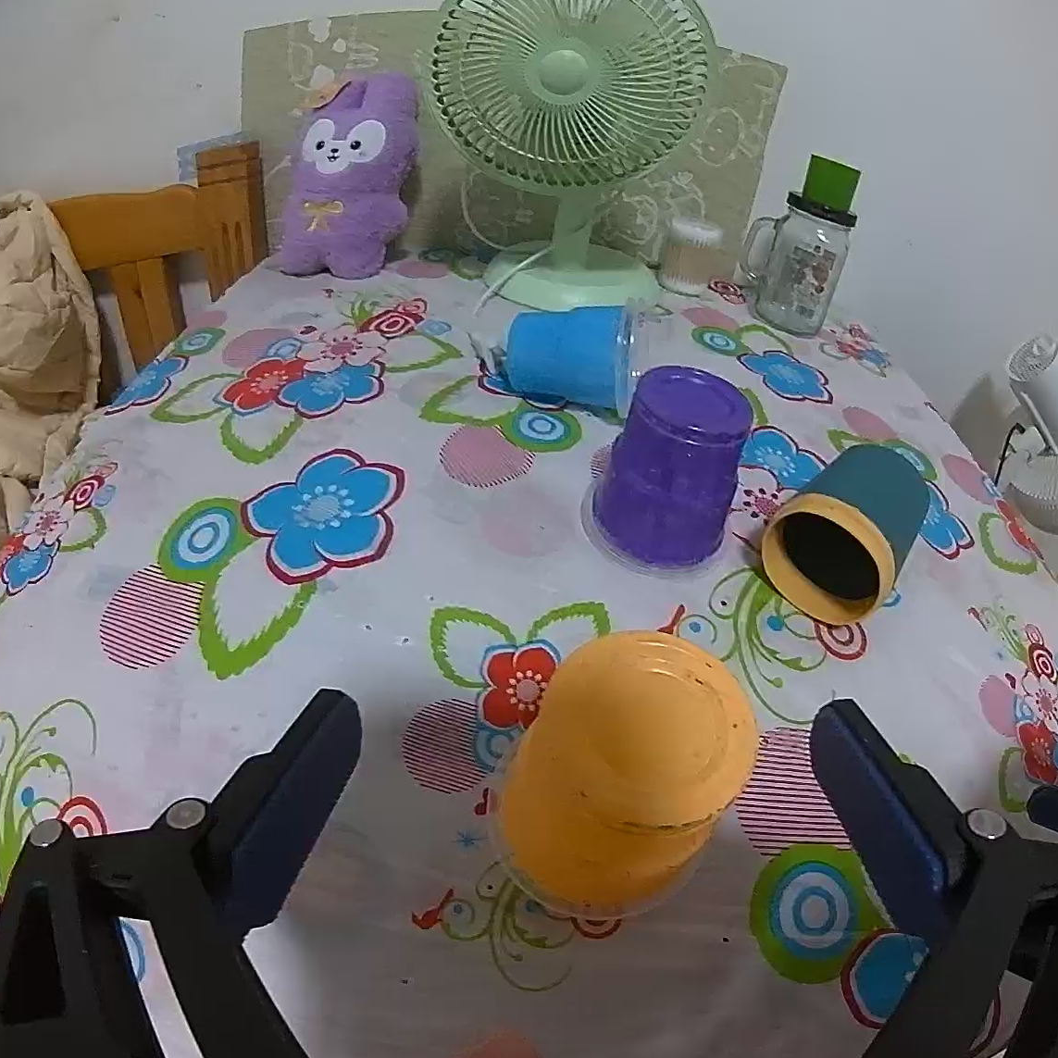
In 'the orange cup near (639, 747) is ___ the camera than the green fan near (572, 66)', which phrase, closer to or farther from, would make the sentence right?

closer to

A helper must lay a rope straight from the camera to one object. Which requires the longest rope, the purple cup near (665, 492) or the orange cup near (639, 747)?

the purple cup

